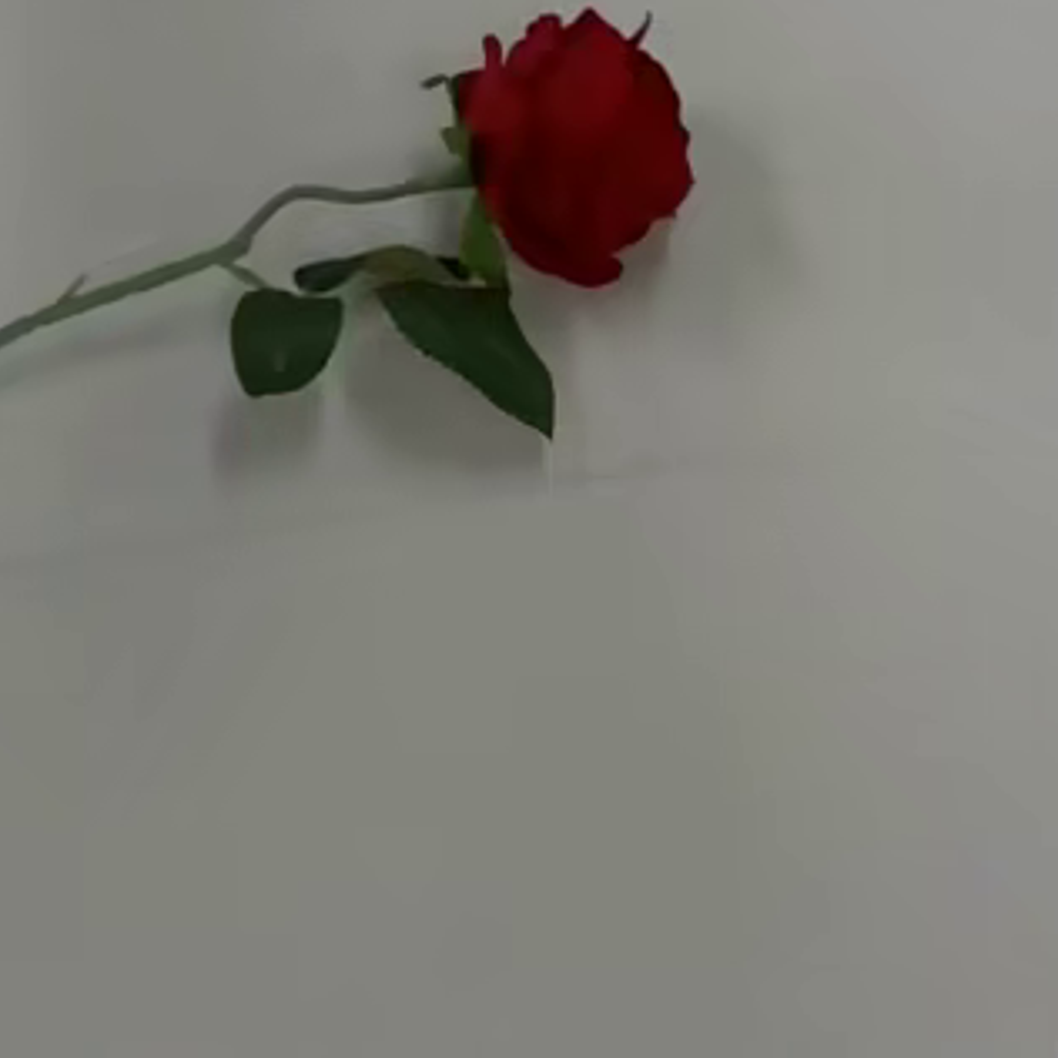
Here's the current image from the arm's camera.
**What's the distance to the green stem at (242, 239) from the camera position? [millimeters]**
Approximately 448 millimeters.

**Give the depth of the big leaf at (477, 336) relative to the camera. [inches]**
Approximately 15.1 inches.

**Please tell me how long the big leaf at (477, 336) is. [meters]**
Looks like 0.054 meters.

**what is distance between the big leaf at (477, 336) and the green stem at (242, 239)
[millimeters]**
Just about 108 millimeters.

